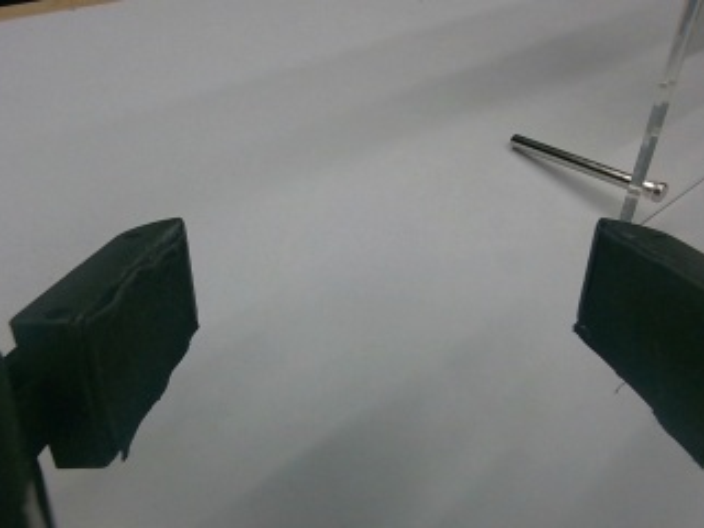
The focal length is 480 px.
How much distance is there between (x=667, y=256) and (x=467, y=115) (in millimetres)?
188

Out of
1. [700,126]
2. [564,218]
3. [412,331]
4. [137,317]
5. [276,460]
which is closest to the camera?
[137,317]

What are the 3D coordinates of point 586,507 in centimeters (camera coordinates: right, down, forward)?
(5.7, 5.9, 11.4)

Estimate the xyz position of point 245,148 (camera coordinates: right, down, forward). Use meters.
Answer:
(-0.049, -0.053, 0.220)

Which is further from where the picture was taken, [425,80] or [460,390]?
[425,80]

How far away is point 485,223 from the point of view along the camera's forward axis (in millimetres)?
188

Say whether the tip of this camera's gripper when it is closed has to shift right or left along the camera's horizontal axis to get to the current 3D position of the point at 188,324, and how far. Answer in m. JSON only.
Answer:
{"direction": "left", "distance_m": 0.038}

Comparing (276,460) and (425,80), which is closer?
(276,460)

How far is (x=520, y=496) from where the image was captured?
4.56 inches

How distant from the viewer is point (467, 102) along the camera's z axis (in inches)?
10.27

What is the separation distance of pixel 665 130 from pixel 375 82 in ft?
0.516

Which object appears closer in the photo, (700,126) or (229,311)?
(229,311)

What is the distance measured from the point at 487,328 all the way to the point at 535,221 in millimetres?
62

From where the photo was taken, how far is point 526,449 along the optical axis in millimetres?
124

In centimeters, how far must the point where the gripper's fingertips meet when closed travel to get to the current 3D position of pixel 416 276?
6.2

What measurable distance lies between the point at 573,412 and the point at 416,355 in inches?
1.81

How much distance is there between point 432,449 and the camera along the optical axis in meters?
0.123

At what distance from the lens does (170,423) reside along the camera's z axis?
12.6cm

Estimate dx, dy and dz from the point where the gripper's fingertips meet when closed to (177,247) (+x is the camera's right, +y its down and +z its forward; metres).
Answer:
(-0.039, 0.001, -0.018)

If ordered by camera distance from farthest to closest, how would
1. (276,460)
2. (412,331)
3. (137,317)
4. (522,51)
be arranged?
(522,51)
(412,331)
(276,460)
(137,317)

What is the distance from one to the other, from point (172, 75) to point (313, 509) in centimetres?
24.9

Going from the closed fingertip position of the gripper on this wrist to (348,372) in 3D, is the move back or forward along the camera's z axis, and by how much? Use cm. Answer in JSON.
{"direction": "forward", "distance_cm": 3.1}

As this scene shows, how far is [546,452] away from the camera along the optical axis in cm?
12.4

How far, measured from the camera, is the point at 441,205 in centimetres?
19.5

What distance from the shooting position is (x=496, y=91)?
10.67 inches

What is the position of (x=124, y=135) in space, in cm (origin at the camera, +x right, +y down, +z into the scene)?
(-10.7, -6.1, 22.5)

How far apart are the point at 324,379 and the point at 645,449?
8.8 centimetres
